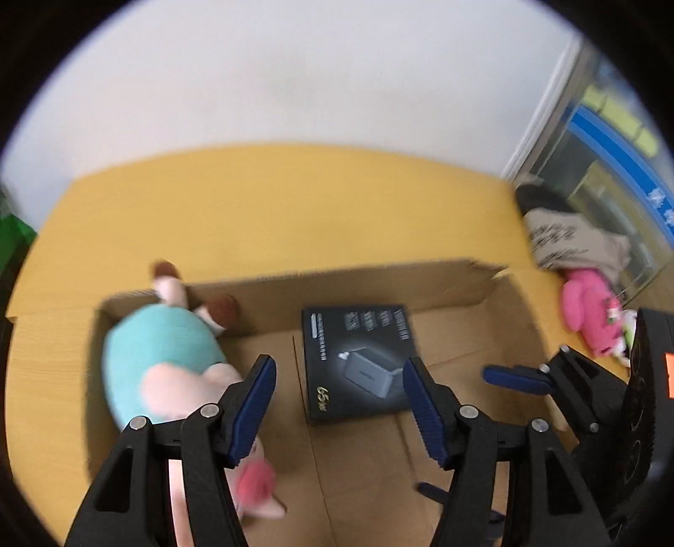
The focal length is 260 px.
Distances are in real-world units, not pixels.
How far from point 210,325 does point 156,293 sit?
0.054m

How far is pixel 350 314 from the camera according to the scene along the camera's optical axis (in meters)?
0.237

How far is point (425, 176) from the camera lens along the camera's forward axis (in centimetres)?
55.0

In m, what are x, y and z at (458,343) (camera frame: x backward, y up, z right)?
(-0.295, -0.064, 0.149)

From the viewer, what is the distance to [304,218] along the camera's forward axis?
378 millimetres

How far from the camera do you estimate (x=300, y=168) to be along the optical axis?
0.459 m

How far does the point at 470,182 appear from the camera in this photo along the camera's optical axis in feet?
1.999

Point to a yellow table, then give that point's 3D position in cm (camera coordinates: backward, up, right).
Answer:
(274,202), at (-38.8, 14.2, -10.3)

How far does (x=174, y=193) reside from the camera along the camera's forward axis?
36.3 cm

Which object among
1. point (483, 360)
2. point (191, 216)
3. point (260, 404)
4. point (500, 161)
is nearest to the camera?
point (260, 404)

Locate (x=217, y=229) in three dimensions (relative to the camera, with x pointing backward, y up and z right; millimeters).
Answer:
(-335, 90, -173)

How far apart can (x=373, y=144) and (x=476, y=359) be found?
549 millimetres

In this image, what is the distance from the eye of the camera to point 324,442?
20.7 cm

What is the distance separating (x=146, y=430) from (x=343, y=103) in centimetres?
61.9

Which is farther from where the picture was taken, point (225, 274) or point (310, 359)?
point (225, 274)

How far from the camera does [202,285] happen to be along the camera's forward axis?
18.7 centimetres

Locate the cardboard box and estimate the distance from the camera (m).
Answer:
(379,280), 0.243 m

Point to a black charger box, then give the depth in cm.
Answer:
(358, 362), 21.1 cm

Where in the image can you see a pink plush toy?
(590, 316)

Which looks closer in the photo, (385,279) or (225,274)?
(385,279)

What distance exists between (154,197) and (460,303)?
0.523 meters
